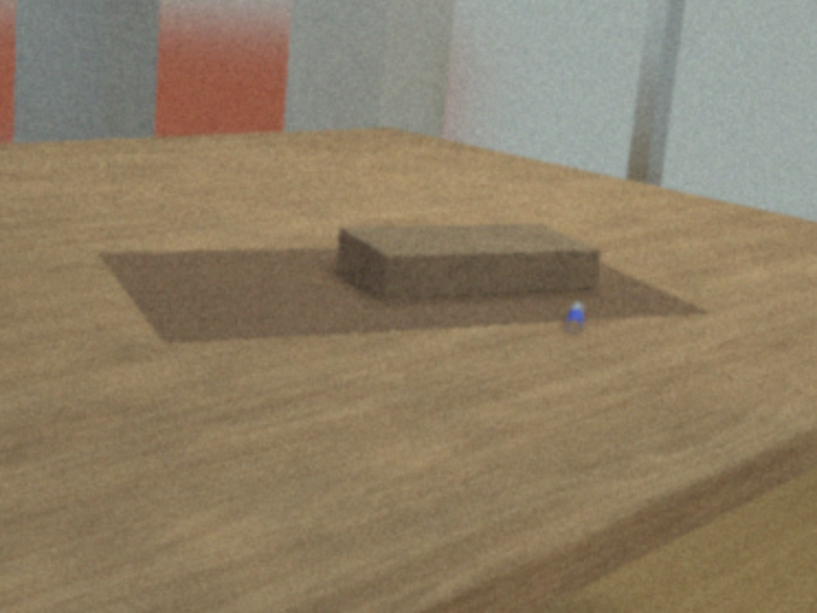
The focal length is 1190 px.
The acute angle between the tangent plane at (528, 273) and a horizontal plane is 90 degrees.
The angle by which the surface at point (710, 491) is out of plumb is 1 degree.
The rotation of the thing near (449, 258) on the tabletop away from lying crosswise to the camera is 25 degrees.
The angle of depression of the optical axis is 16 degrees.
